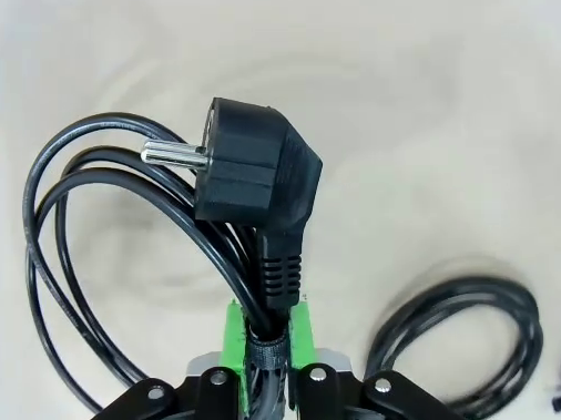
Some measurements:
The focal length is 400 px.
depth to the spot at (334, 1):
193 mm.
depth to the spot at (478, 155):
226 mm.
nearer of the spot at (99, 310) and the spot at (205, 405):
The spot at (205, 405).
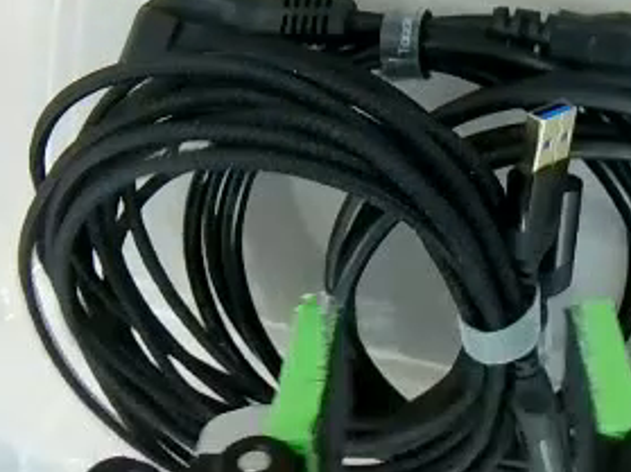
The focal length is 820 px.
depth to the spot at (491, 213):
186 mm.
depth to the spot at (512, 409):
212 mm.
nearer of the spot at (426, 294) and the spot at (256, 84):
The spot at (256, 84).
